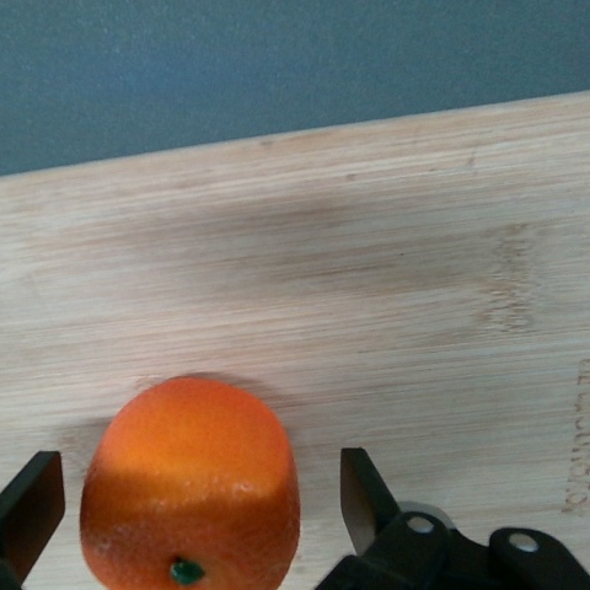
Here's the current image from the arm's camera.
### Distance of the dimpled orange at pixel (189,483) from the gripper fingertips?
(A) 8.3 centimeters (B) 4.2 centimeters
B

